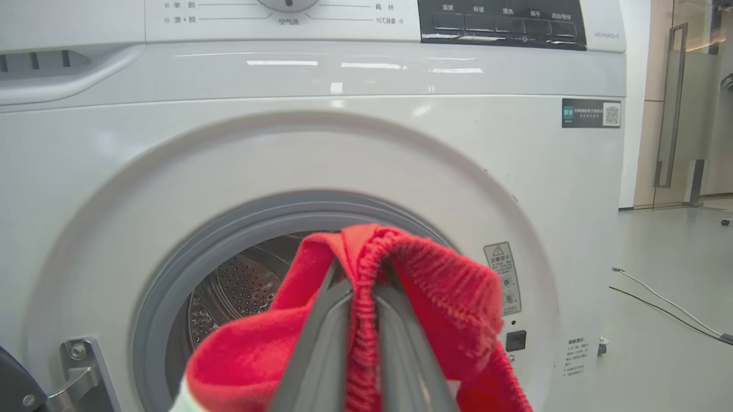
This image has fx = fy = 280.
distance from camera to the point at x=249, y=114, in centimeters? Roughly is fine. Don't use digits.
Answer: twenty-one centimetres
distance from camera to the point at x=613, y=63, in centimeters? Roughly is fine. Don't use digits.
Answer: twenty-four centimetres
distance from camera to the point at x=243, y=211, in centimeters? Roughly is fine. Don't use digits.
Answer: twenty-two centimetres
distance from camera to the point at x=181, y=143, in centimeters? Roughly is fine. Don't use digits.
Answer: twenty-one centimetres
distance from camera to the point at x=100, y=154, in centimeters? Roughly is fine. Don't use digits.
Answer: twenty centimetres
